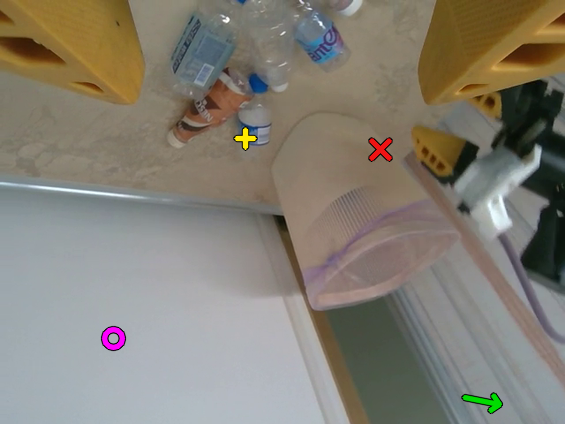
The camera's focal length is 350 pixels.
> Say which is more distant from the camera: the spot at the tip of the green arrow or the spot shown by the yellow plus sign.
the spot at the tip of the green arrow
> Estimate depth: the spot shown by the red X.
25.8 inches
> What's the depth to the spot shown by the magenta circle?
23.0 inches
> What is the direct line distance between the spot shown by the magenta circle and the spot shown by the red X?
22.8 inches
